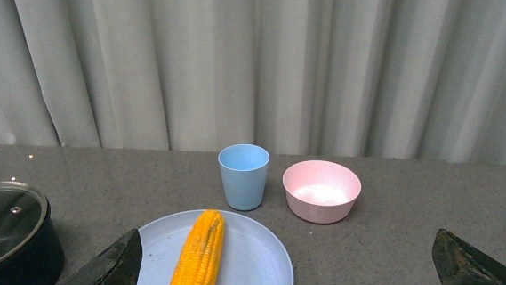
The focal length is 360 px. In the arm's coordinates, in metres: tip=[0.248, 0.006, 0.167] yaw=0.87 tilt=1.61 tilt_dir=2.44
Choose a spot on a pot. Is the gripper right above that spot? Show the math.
Pot: at (14, 251)
Where the gripper would land: below the image
Offset right in the image: about -0.257 m
Offset up in the image: about 0.197 m
Image right, in the arm's axes = (cos(yaw), sin(yaw)) = (cos(0.87), sin(0.87)) = (0.645, 0.764)
Image up, in the arm's axes = (-sin(yaw), cos(yaw)) = (-0.764, 0.645)
Move = offset right * image right + offset up * image up = -0.257 * (0.645, 0.764) + 0.197 * (-0.764, 0.645) = (-0.316, -0.069) m
New position = tip + move = (0.248, 0.006) + (-0.316, -0.069) = (-0.068, -0.063) m
Length of the move = sqrt((-0.316)^2 + (-0.069)^2) = 0.323 m
Lined up (within 0.02 m)? 0.323 >= 0.02, so no
